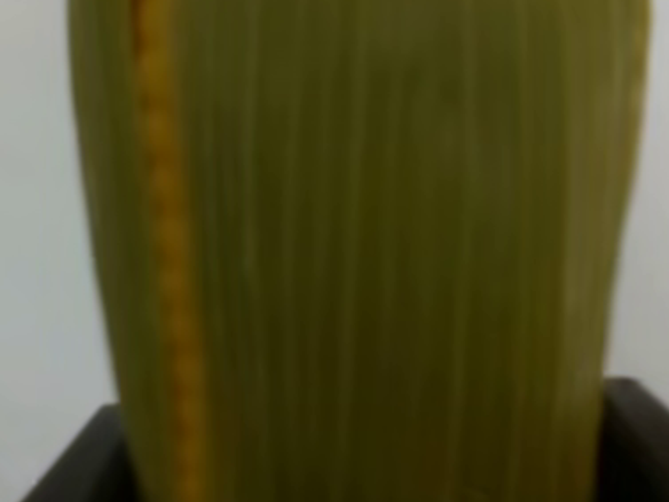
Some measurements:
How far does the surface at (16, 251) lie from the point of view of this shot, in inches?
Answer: about 12 inches
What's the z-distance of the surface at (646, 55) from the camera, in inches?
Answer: about 11 inches
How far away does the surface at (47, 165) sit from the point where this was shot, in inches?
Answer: about 12 inches
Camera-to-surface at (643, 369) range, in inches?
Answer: about 11 inches
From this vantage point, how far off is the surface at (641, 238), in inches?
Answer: about 11 inches
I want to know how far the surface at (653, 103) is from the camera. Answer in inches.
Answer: about 11 inches
